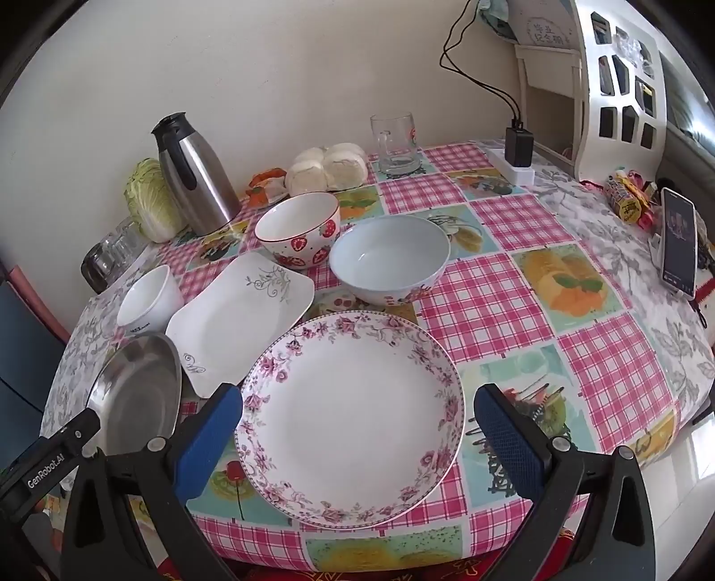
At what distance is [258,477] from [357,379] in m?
0.115

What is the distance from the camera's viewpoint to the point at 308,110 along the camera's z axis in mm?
512

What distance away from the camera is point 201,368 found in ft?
0.845

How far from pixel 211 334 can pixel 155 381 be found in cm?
10.7

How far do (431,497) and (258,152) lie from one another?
2.387 feet

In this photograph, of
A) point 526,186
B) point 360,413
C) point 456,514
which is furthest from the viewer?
point 526,186

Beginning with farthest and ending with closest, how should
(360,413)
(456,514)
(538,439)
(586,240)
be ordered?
(586,240) > (360,413) > (456,514) > (538,439)

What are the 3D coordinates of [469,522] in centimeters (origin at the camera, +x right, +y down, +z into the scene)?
(7.8, 14.8, 13.3)

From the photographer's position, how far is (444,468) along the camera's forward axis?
14.5cm

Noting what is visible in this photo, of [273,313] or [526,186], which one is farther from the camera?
[526,186]

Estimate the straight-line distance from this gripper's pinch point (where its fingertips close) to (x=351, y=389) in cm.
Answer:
9.8

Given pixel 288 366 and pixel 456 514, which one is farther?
pixel 288 366

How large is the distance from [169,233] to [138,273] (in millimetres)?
126

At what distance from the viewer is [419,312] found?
26.4cm

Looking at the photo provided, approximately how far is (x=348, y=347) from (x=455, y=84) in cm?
66.9

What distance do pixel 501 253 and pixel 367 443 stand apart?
0.830 feet

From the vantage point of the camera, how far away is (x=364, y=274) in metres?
0.278

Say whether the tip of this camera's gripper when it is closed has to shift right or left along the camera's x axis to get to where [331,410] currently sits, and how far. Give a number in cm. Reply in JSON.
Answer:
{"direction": "left", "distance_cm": 2.1}

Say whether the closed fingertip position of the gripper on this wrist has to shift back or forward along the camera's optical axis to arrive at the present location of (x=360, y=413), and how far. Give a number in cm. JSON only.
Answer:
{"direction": "forward", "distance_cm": 7.8}

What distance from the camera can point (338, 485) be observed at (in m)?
0.171

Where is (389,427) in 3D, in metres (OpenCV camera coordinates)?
(0.025, 0.092, 0.194)

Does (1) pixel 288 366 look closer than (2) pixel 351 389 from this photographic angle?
No

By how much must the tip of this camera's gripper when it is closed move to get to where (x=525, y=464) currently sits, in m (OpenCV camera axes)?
(0.049, 0.010, -0.069)

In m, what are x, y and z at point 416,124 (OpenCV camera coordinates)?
(0.149, -0.450, 0.555)

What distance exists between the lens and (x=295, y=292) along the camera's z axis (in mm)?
291

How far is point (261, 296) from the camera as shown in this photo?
32.1cm

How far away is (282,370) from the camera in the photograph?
239 mm
